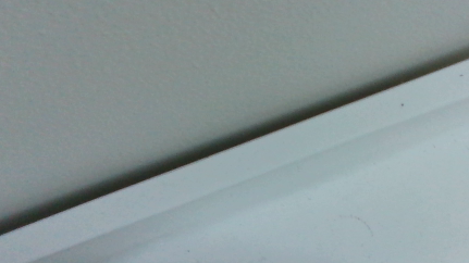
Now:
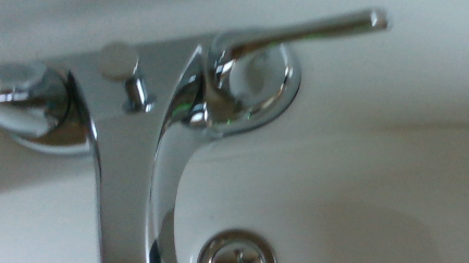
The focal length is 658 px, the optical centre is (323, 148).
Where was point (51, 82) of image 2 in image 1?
out of view
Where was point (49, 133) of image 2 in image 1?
out of view
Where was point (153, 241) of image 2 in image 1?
out of view
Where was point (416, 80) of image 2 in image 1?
out of view
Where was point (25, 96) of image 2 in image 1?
out of view
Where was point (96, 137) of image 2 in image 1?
out of view
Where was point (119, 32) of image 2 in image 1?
out of view
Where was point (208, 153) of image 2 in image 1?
out of view
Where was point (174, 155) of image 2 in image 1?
out of view
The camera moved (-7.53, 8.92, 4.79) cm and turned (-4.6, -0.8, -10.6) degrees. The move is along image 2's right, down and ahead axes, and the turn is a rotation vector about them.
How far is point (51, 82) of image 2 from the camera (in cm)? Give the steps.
Same point in image 1: out of view, so can't triangulate
Depth ≈ 29.2 cm
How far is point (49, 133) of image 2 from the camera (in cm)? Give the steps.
Same point in image 1: out of view, so can't triangulate
Depth ≈ 30.0 cm
